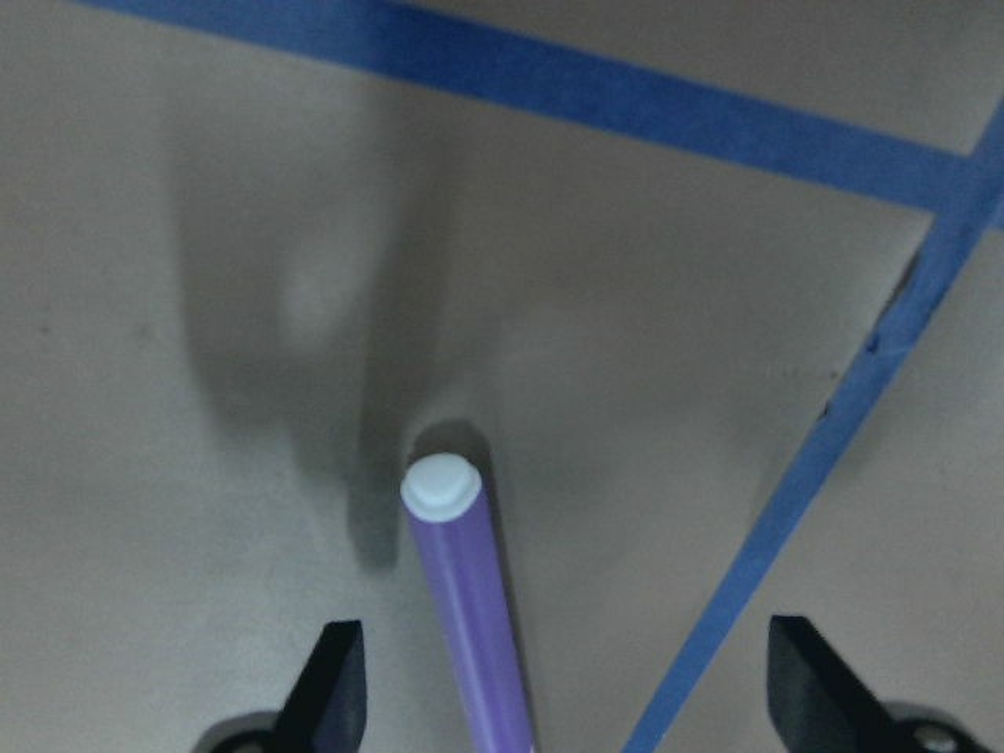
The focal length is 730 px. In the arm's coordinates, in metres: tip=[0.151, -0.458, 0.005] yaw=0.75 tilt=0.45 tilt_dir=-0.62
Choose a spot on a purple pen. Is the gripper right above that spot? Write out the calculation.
Purple pen: pixel (444, 494)
Going straight down, the gripper lands at: (554, 596)
Error right in the picture ≈ -0.022 m
Error up in the picture ≈ 0.044 m
Picture right, in the arm's axes = (cos(yaw), sin(yaw)) = (cos(0.75), sin(0.75)) = (0.732, 0.682)
Picture up, in the arm's axes = (-sin(yaw), cos(yaw)) = (-0.682, 0.732)
Move = error right × picture right + error up × picture up = -0.022 × (0.732, 0.682) + 0.044 × (-0.682, 0.732) = (-0.046, 0.017) m
Target = tip + move = (0.151, -0.458) + (-0.046, 0.017) = (0.105, -0.441) m
Length of the move = √((-0.046)² + 0.017²) = 0.049 m
Lined up (within 0.02 m)? 0.049 ≥ 0.02, so no
